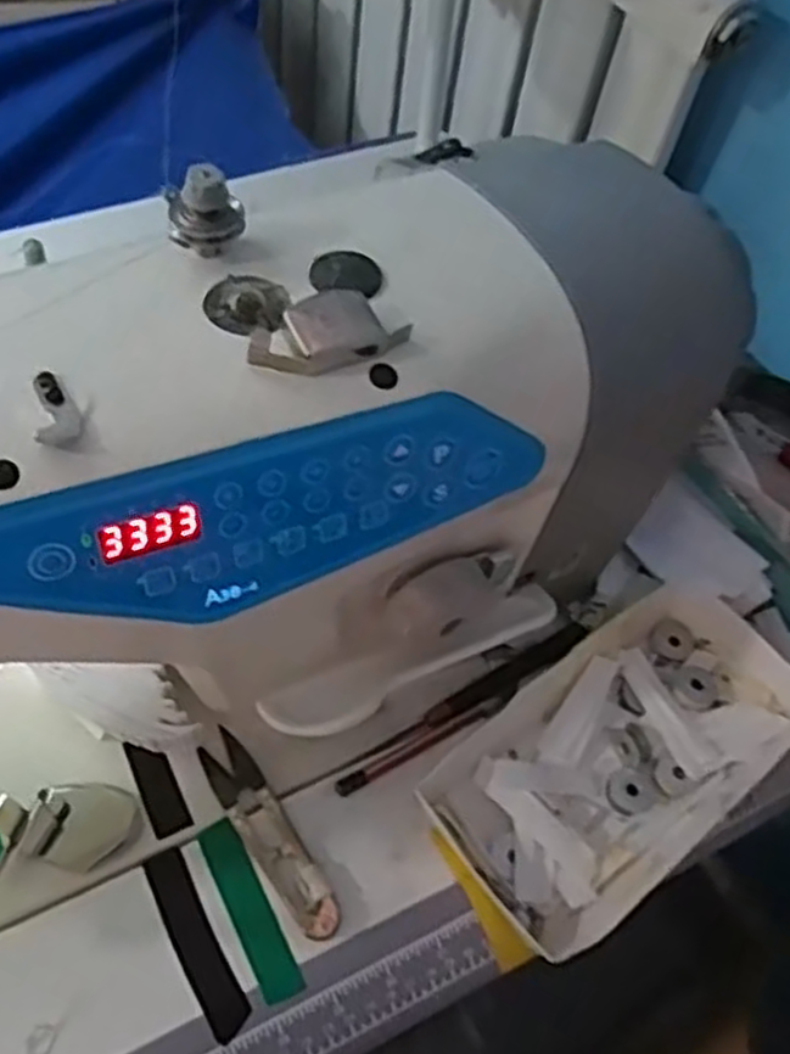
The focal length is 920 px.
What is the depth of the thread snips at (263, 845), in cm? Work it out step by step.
Opposite edges: (218, 729), (338, 928)
Physical span ≈ 10.5 cm
Span in the image = sqrt((338 - 218)^2 + (928 - 729)^2) = 232 px
Depth = focal length * physical span / span in the image = 920 * 10.5 / 232 = 41.6 cm
